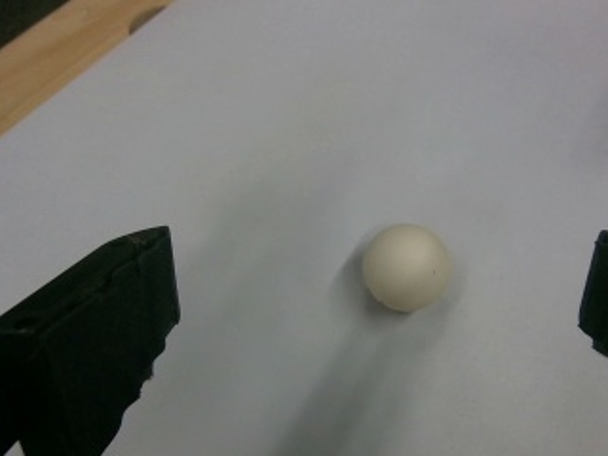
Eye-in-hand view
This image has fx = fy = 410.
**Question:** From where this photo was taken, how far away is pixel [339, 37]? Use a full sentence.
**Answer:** Seen from the camera, pixel [339, 37] lies at a depth of 11.4 in.

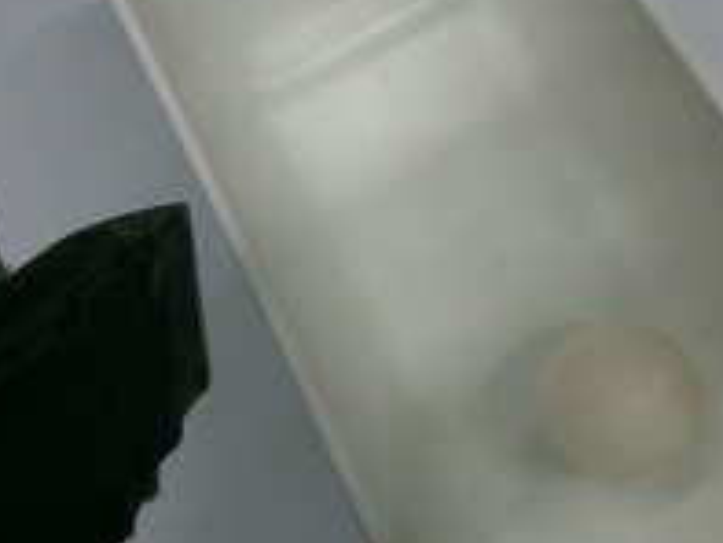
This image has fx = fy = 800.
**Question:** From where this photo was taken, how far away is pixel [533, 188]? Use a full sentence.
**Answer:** Seen from the camera, pixel [533, 188] lies at a depth of 9.4 in.

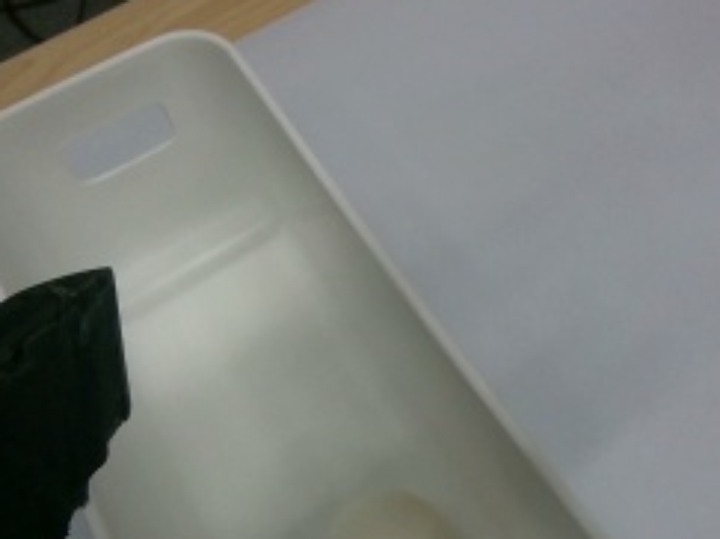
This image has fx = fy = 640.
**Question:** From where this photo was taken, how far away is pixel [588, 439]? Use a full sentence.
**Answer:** Seen from the camera, pixel [588, 439] lies at a depth of 9.2 in.

